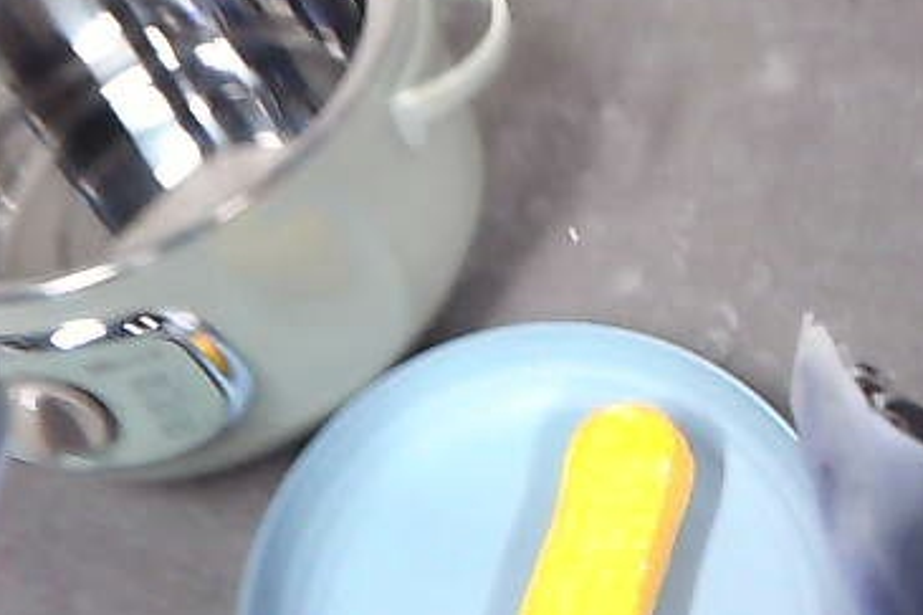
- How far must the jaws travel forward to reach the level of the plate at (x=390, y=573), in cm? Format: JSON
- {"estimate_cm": 20.3}
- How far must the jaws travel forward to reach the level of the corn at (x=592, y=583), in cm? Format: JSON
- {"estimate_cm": 15.7}
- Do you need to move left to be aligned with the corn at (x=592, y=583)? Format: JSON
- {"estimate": false}
